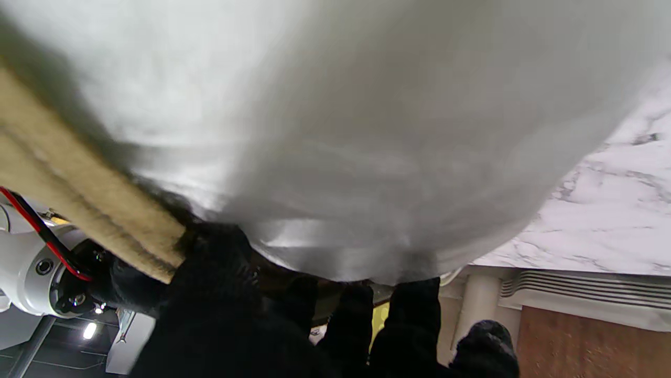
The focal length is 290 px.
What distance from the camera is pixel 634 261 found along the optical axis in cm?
31.8

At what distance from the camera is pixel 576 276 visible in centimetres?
42.1

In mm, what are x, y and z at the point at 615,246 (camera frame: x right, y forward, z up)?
(306, 301, -49)

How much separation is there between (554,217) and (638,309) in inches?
8.70

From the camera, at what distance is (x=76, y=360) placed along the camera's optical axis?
4.496 metres

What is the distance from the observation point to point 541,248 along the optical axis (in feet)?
1.181

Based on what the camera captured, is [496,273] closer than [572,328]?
No

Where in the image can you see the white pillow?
(336,137)

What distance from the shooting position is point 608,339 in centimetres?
36.6

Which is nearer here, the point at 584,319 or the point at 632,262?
the point at 632,262

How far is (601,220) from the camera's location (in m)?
0.267

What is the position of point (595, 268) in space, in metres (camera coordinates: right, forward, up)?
(0.348, 0.369, -0.088)

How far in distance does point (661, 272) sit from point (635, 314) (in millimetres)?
72

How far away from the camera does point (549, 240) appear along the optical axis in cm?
33.6

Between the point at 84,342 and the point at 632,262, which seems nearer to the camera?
the point at 632,262

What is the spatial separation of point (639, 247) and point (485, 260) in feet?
0.657

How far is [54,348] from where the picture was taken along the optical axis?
4504 mm

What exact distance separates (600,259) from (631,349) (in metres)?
0.124
